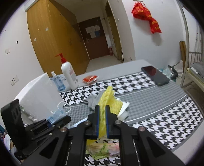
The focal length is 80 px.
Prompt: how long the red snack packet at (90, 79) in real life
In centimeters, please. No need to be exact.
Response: 8 cm

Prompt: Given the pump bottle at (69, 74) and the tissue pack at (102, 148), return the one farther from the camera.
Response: The pump bottle

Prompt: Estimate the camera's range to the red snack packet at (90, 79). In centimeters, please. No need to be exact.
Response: 39 cm

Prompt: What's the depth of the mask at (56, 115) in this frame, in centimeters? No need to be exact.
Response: 15 cm

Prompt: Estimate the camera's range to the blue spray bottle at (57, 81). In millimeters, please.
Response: 403 mm

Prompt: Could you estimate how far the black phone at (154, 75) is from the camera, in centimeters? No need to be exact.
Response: 29 cm

